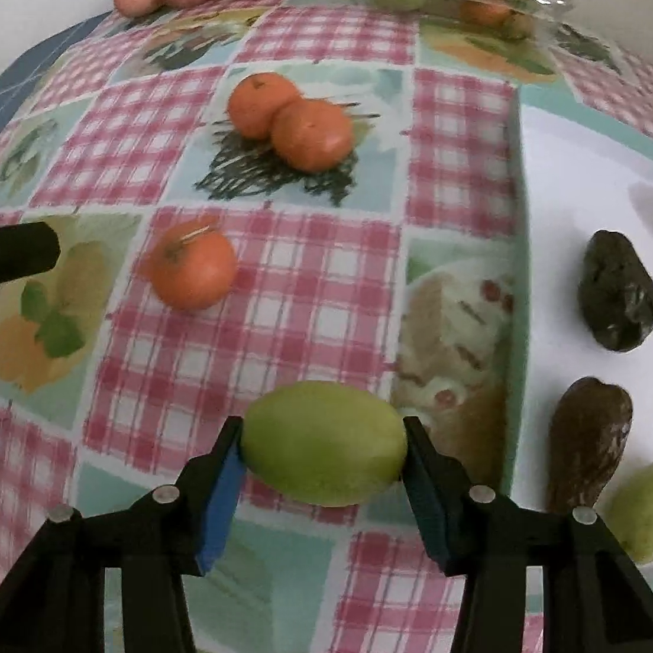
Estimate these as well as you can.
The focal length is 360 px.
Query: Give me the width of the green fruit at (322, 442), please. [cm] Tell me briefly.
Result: The green fruit at (322, 442) is roughly 4.6cm across.
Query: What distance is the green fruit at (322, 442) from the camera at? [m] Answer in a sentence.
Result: Relative to the camera, the green fruit at (322, 442) sits at a depth of 0.090m.
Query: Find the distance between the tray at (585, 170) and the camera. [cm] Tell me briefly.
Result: The tray at (585, 170) appears at a camera distance of 14.6cm.
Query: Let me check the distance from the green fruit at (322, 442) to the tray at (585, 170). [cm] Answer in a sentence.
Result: The vector from the green fruit at (322, 442) to the tray at (585, 170) has a length of 19.6cm.
